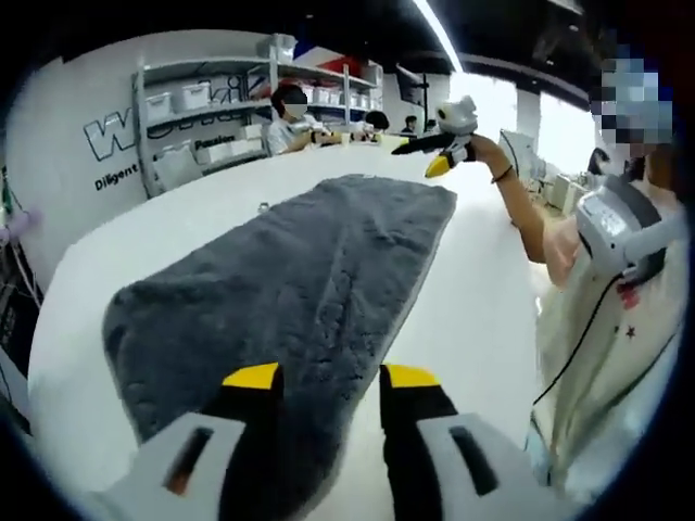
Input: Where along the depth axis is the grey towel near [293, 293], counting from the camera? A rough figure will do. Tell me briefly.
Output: Its depth is about 224 millimetres.
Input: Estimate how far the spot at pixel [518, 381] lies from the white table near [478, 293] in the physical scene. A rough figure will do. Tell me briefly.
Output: 118 millimetres
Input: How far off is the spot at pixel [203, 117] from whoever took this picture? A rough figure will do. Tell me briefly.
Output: Estimated at 1790 millimetres.
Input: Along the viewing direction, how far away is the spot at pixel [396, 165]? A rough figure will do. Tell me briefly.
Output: Its depth is about 884 millimetres.
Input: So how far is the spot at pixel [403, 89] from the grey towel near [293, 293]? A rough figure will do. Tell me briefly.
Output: 2129 millimetres or so.
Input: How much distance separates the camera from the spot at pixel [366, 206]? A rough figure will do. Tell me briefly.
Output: About 417 millimetres from the camera.
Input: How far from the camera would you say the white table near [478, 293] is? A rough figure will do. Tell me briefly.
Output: Its depth is about 229 millimetres.
